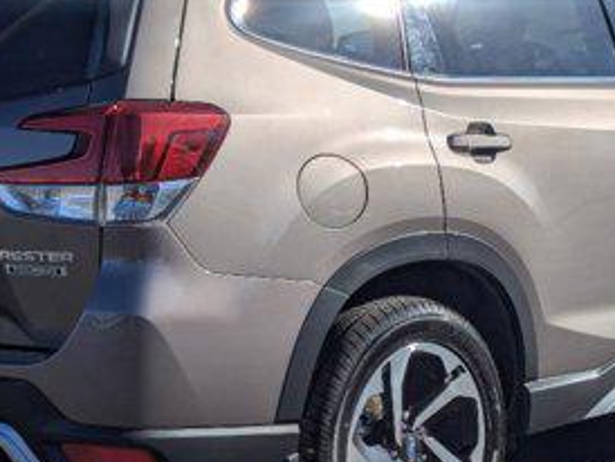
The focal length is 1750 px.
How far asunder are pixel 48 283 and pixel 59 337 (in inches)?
5.0

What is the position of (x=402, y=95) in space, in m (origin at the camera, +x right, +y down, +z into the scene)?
(0.25, -0.36, 4.59)

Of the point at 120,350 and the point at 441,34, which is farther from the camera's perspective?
the point at 441,34

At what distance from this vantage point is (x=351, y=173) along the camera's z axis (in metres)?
4.38

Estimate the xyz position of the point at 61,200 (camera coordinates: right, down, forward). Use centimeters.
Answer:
(-57, -7, 405)

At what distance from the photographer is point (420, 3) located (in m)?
4.81

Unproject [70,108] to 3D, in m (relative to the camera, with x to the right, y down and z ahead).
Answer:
(-0.55, -0.28, 4.07)

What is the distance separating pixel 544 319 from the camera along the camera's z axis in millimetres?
4926

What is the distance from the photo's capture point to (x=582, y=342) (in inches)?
199

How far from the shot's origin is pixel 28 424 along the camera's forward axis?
13.4 ft

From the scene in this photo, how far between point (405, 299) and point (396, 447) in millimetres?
396

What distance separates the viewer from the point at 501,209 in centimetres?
474

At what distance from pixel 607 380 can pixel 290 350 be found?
1318mm

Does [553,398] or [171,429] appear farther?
[553,398]

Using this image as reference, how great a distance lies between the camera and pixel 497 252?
4.73m

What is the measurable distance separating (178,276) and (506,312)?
1.19 meters

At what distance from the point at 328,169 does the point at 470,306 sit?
783mm

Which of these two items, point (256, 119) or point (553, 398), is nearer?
point (256, 119)

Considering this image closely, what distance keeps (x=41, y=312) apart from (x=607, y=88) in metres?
1.98

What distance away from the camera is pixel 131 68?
13.5 feet

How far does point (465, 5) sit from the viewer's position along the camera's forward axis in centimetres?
494
